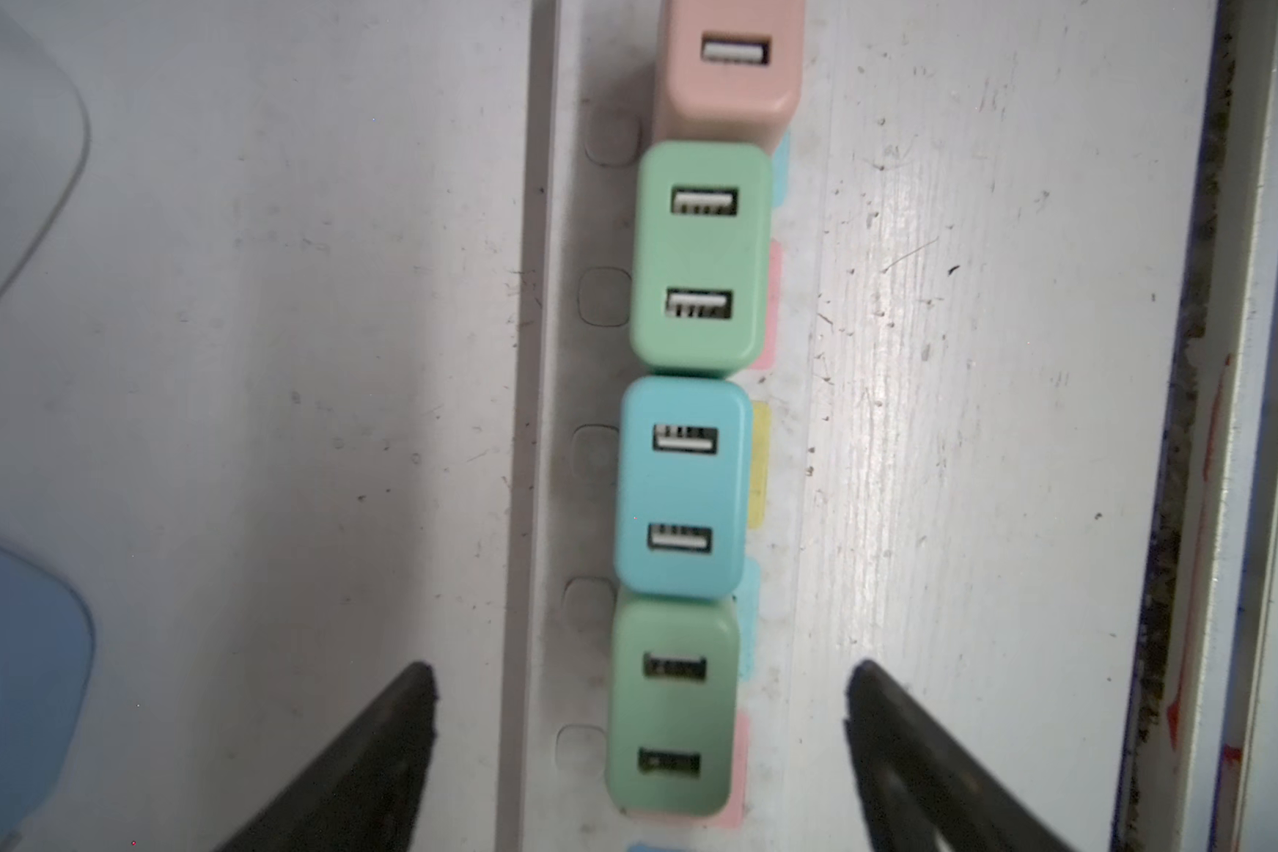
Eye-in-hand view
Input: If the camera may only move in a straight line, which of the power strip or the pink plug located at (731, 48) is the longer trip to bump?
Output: The power strip
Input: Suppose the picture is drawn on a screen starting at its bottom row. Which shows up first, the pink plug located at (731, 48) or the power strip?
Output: The power strip
